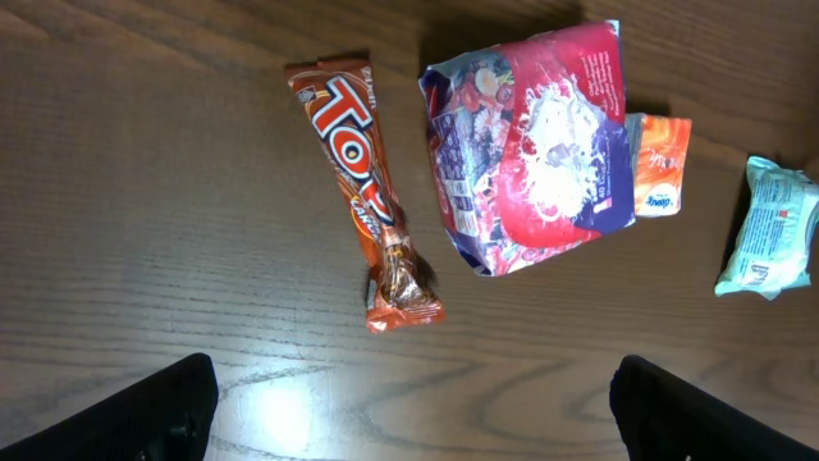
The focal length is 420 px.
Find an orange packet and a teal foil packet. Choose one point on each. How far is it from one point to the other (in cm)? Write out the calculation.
Orange packet: at (330, 83), depth ≈ 23.4 cm
Teal foil packet: at (765, 269), depth ≈ 37.8 cm
Gap across the image ≈ 38.9 cm
Depth gap = 37.8 − 23.4 = 14.4 cm
Straight-line distance = √(gap across the image² + depth gap²) = √(38.9² + 14.4²) = 41.5 cm
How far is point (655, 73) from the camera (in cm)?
32.7
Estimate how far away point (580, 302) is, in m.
0.346
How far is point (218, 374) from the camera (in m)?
0.267
